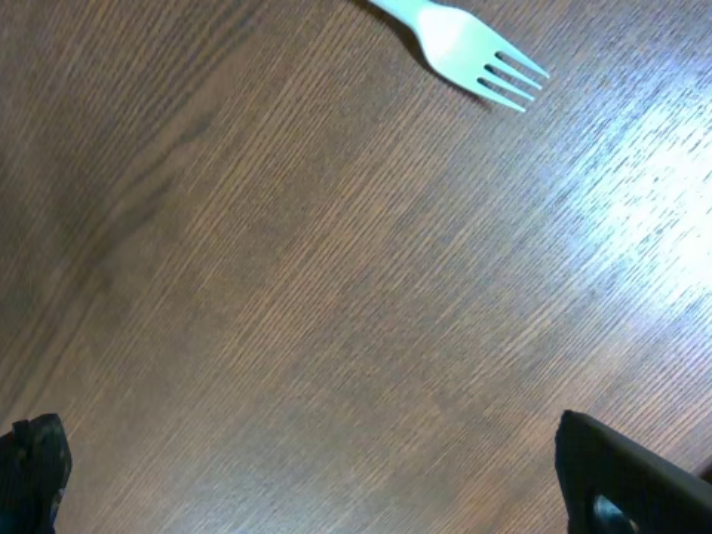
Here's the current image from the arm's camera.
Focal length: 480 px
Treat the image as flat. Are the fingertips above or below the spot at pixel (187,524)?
Above
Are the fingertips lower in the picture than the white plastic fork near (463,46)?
Yes
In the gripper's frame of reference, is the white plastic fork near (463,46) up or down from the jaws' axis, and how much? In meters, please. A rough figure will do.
Up 0.07 m
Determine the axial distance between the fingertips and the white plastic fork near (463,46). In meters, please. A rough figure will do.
0.15 m
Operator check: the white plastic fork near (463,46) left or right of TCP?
Right
